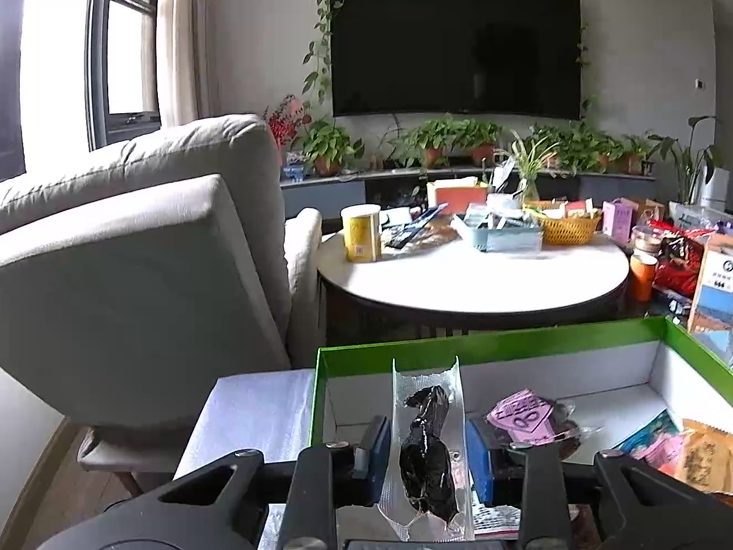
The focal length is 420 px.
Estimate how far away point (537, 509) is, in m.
0.073
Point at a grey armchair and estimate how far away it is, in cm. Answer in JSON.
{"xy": [149, 273], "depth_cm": 38.7}
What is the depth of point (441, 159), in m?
2.265
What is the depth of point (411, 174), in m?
2.207
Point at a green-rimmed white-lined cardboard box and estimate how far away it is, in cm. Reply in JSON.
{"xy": [628, 370], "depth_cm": 32.0}
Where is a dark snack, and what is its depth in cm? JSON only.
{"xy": [425, 465], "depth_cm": 14.7}
